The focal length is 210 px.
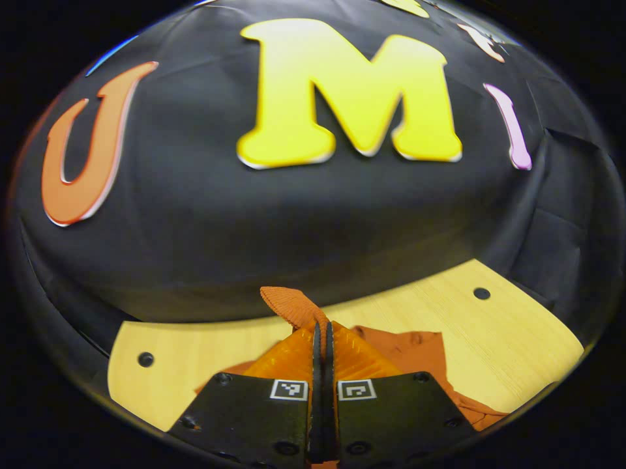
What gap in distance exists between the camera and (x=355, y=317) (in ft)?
1.309

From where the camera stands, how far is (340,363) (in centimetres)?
8.4

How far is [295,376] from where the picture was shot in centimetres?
7.2

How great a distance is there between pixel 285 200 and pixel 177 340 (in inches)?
16.72

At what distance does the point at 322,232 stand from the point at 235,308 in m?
0.230

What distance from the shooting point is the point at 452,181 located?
0.286 meters

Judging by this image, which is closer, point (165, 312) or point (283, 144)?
point (283, 144)

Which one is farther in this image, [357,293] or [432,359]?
[357,293]

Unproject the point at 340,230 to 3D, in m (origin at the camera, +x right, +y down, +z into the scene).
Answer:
(0.038, -0.007, 0.292)

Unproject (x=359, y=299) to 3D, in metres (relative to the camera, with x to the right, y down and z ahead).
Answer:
(0.104, 0.166, 0.440)

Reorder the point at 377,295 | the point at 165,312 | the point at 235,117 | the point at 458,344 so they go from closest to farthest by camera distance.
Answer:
the point at 235,117, the point at 458,344, the point at 165,312, the point at 377,295

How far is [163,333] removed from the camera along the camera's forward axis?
0.345 meters

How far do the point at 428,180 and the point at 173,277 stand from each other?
0.439 metres

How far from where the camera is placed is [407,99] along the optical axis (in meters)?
0.218

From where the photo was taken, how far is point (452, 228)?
0.344 m

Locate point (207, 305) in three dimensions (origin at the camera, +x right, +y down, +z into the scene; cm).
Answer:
(-19.4, 14.3, 32.4)

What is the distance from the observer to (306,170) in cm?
24.5

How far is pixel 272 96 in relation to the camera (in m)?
0.196

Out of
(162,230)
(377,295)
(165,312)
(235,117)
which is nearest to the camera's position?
(235,117)

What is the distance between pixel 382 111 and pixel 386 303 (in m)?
0.428

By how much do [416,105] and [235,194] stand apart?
0.960 ft

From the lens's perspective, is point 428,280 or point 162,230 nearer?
point 162,230

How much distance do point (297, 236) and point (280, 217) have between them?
0.039 metres
